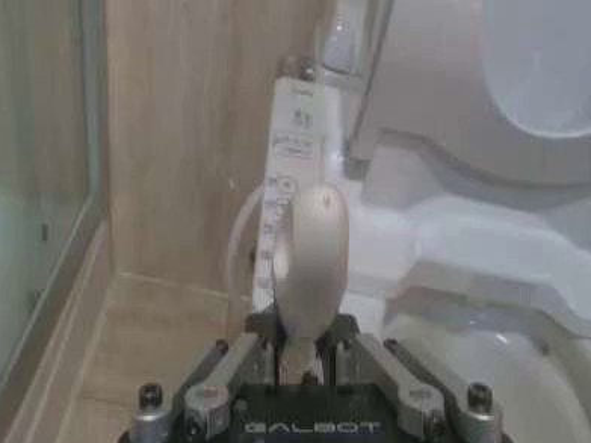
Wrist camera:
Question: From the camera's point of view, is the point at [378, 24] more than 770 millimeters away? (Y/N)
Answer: N

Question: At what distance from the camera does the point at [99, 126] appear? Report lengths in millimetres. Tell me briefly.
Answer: Depth: 780 millimeters.

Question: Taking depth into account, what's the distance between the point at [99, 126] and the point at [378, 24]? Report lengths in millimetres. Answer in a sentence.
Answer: My estimate is 520 millimeters.

